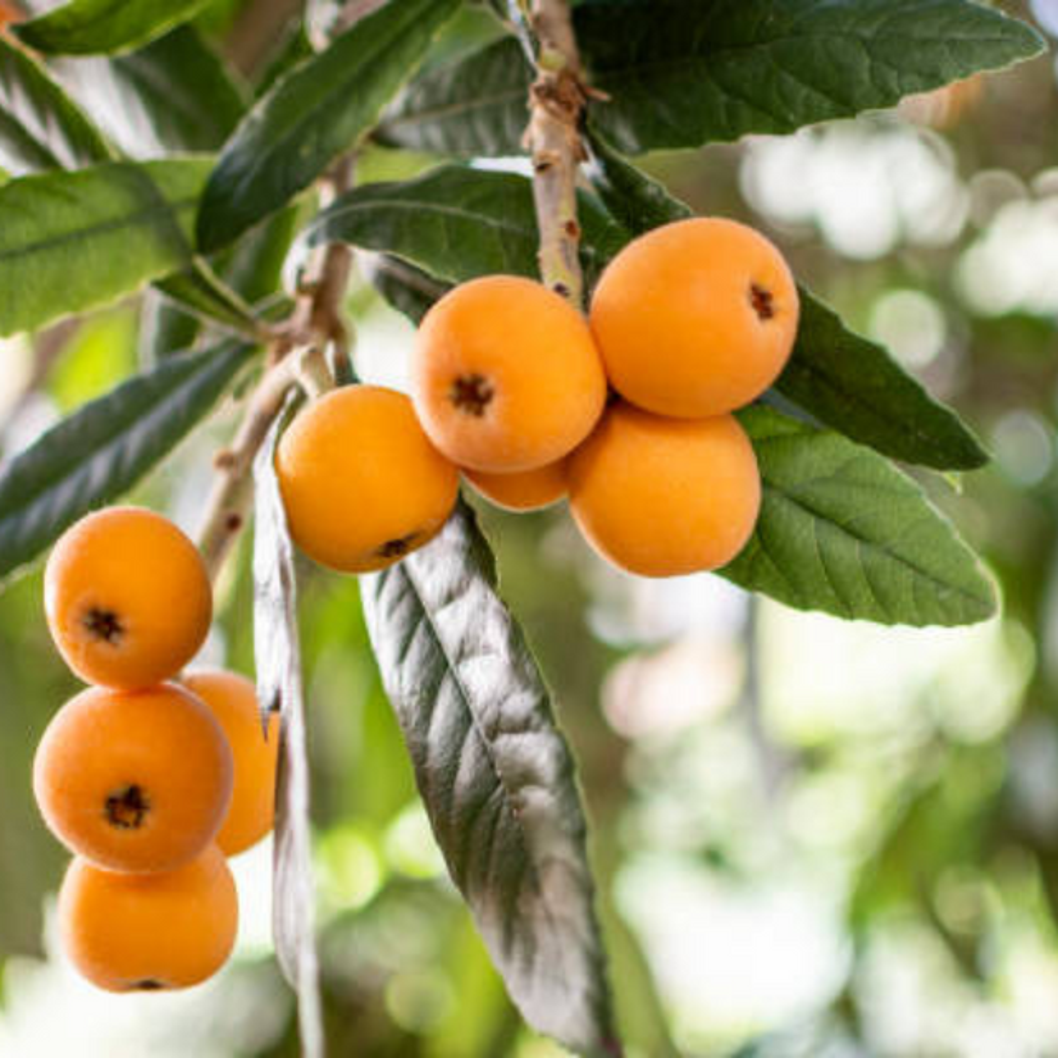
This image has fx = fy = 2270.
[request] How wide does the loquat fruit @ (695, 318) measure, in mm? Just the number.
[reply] 39
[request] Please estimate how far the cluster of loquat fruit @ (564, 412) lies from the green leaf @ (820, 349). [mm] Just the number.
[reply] 70
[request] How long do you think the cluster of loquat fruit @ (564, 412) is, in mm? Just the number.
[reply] 102
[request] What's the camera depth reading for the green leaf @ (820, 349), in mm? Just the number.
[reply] 472
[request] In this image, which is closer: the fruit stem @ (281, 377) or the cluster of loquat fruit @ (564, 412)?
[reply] cluster of loquat fruit
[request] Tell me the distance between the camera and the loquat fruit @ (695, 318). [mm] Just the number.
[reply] 429
